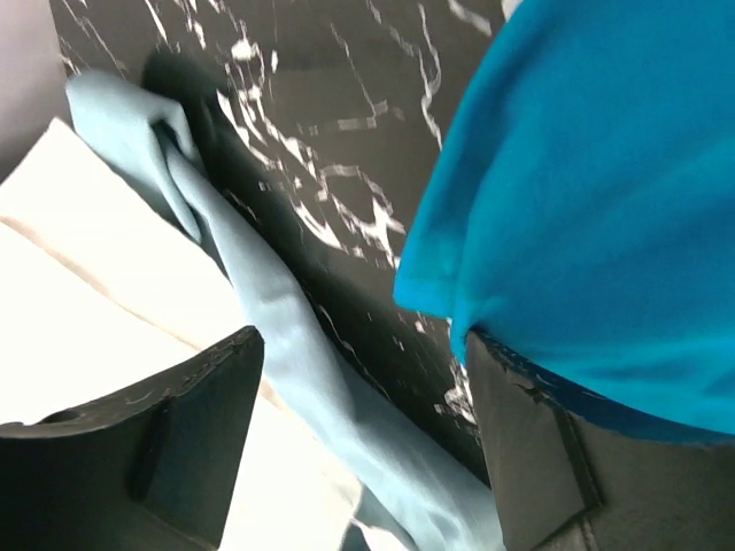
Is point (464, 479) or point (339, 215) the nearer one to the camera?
point (339, 215)

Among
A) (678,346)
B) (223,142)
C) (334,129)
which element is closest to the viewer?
(678,346)

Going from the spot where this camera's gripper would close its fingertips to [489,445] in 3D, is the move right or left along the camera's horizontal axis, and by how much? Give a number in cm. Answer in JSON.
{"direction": "right", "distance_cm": 3.4}

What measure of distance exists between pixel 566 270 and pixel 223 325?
0.725 feet

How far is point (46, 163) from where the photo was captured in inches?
9.24

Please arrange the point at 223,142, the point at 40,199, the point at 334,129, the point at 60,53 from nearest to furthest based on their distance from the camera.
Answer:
the point at 334,129 < the point at 223,142 < the point at 40,199 < the point at 60,53

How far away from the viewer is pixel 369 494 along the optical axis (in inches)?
13.43

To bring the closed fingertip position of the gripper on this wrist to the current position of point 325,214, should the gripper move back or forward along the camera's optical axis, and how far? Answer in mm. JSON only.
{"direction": "forward", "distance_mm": 28}

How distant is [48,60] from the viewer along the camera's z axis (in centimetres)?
26.5

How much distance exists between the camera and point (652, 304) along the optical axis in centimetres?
10.3

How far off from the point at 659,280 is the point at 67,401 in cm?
29.5

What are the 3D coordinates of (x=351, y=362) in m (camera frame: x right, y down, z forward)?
(-0.009, 0.044, 0.242)

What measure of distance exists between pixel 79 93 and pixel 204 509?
195 mm

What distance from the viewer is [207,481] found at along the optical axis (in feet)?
0.318

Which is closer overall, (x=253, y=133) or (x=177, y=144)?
(x=253, y=133)

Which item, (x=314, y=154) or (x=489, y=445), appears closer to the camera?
(x=489, y=445)

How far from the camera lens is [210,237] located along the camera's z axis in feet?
0.823

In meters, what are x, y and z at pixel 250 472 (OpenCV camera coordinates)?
(-0.073, 0.118, 0.273)

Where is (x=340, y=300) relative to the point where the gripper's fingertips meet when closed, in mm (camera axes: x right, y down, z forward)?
(-12, -10, 63)

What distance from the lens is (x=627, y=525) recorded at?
0.201 feet

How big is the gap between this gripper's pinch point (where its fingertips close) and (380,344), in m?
0.063

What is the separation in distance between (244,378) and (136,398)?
0.042 metres

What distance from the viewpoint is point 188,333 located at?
280 mm

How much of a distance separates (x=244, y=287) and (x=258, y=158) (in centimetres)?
6.4

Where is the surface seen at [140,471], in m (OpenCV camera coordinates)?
(-0.035, 0.029, 0.068)

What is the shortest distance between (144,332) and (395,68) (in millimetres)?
228

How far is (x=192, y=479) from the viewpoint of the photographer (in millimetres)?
89
